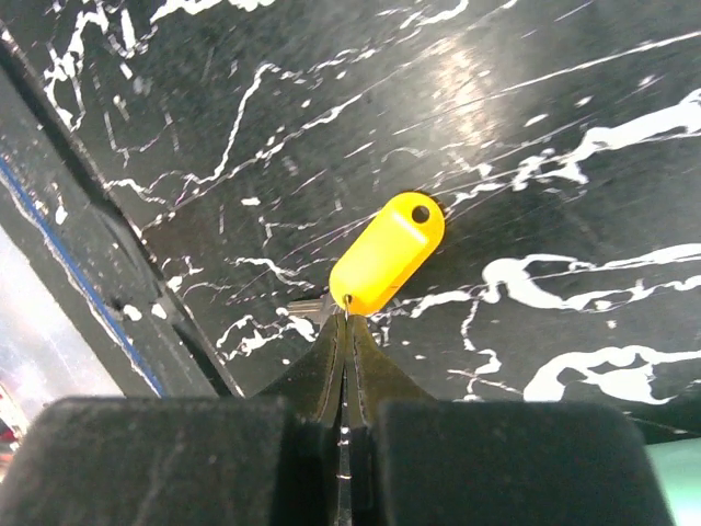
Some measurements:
Input: In this image, which is closer: pixel column 3, row 358 or pixel column 567, row 398?
Output: Pretty sure it's pixel column 567, row 398.
Input: Which is more close to camera, pixel column 441, row 156 or pixel column 62, row 253?
Output: Pretty sure it's pixel column 441, row 156.
Input: Give the 3D distance separating the yellow key at column 389, row 252 and pixel column 446, row 39. Roughly is fine.
Output: Best guess: 64 mm.
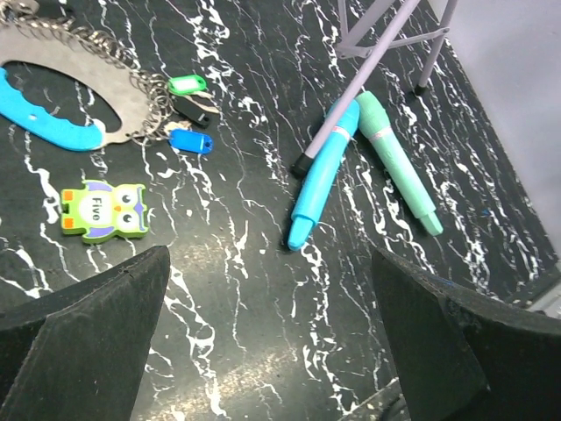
Input: In this image, which is closer: pixel column 58, row 317 or pixel column 95, row 32?
Output: Pretty sure it's pixel column 58, row 317.
Input: Which is more close to camera, pixel column 109, row 348 or pixel column 70, row 137?
Output: Pretty sure it's pixel column 109, row 348.
Input: Give the 3D distance separating pixel column 70, row 137 and pixel column 560, row 220. Roughly is fine.
Output: Best guess: 852 mm.
